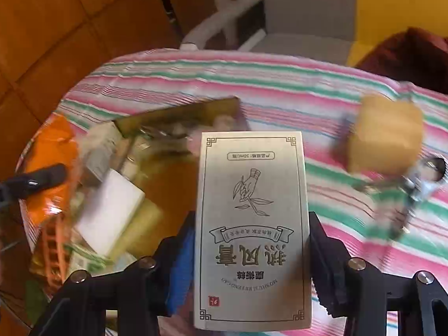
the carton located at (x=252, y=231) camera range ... 10 centimetres.
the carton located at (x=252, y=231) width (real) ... 5 centimetres.
